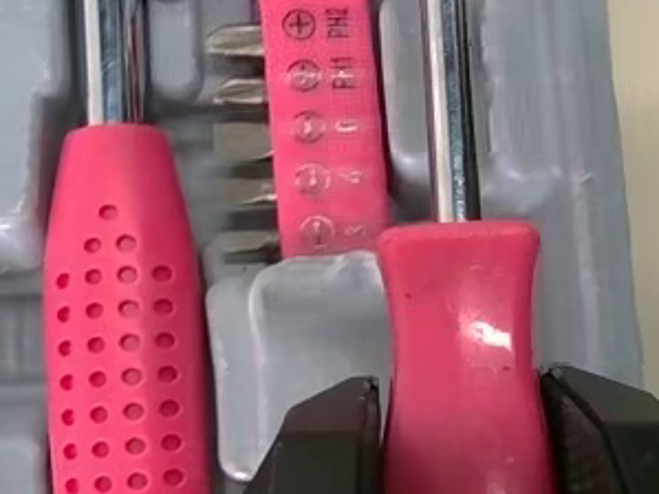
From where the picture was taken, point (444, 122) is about 11.0 cm away.
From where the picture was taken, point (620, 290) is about 12.2 cm away.
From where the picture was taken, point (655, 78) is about 14.8 cm away.
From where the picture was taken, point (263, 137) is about 13.3 cm away.
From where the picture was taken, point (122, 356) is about 12.2 cm away.
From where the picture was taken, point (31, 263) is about 13.2 cm away.
